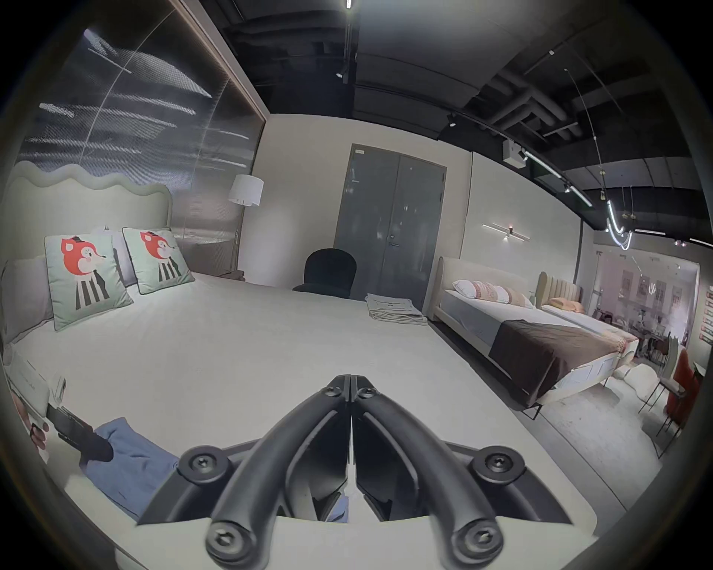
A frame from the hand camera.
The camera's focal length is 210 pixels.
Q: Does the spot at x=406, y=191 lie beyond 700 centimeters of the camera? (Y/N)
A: N
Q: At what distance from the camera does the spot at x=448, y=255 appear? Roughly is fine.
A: 293 centimeters, roughly.
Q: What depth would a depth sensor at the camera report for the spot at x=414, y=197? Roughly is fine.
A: Looks like 274 centimeters.
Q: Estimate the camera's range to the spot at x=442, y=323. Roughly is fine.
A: Depth: 272 centimeters.
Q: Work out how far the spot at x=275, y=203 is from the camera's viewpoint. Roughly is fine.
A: Roughly 258 centimeters from the viewpoint.
